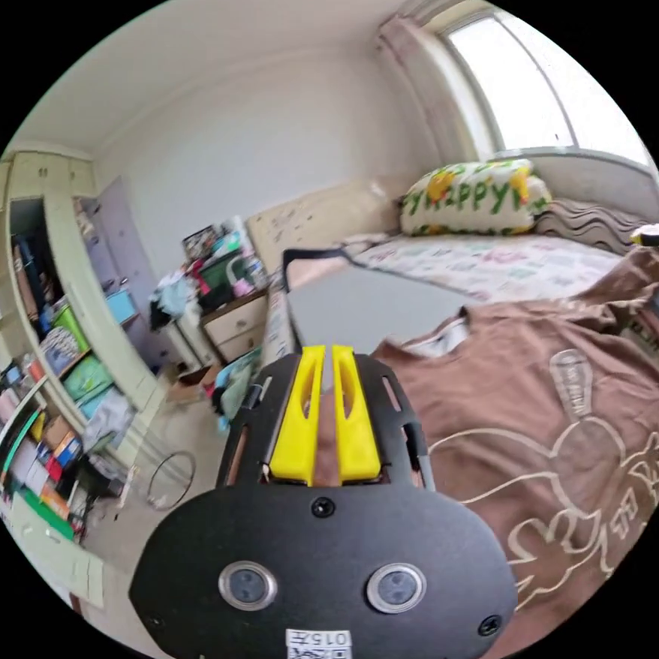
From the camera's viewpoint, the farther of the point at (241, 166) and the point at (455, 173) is the point at (241, 166).
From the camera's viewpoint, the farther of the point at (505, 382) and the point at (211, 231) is the point at (211, 231).
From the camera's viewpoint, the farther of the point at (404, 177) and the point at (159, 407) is the point at (404, 177).
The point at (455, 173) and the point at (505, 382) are 1.45 m apart.
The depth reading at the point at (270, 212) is 1.62 m.
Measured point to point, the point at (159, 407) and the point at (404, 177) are 3.25 m apart.
